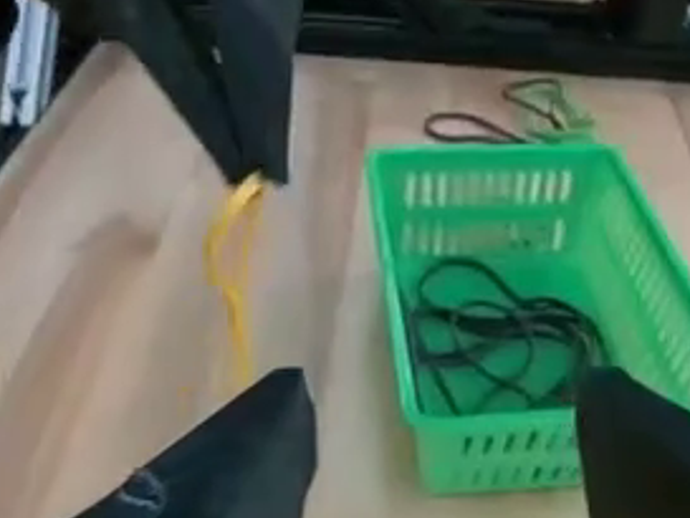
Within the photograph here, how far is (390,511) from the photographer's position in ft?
0.929

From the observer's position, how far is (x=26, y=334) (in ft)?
1.130

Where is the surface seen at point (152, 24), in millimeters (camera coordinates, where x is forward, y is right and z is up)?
(177, -41, 50)

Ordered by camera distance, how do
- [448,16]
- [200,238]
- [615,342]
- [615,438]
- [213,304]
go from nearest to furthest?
[615,438], [615,342], [213,304], [200,238], [448,16]

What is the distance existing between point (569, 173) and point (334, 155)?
0.460 feet

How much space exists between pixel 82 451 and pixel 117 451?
1.3 cm

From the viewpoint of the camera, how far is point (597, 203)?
1.187ft

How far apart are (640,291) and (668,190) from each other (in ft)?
0.445

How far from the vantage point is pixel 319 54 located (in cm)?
54.5

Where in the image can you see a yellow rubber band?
(238,276)

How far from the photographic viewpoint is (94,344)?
34.1 centimetres

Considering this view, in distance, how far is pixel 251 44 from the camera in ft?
0.568

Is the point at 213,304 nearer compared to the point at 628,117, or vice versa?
the point at 213,304

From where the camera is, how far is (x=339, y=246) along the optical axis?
39.4 cm

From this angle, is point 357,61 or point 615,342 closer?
point 615,342

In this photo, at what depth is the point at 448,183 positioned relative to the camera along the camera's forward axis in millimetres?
363

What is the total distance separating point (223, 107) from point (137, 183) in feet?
0.873

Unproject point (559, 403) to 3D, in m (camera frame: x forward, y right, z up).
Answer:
(0.315, 0.083, -0.056)
